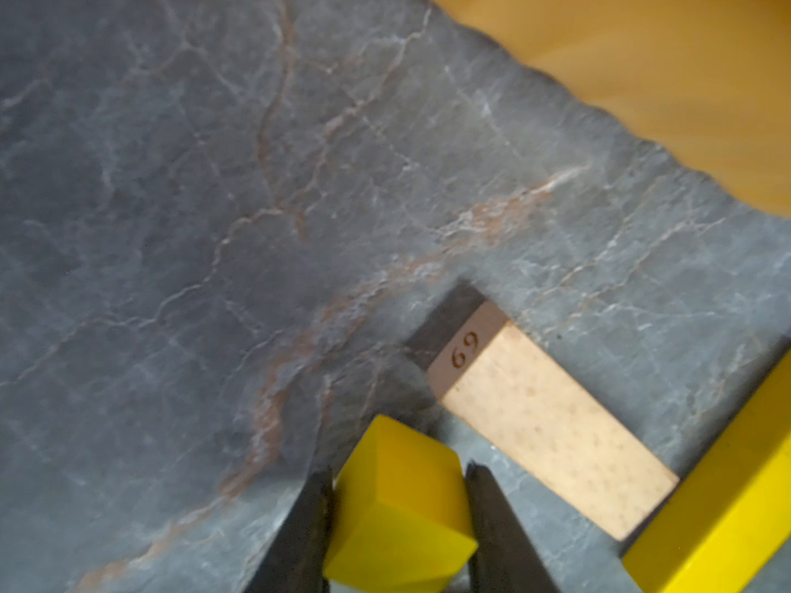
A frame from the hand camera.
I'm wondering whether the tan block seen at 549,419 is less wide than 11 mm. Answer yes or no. no
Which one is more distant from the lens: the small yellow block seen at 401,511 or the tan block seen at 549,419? the tan block
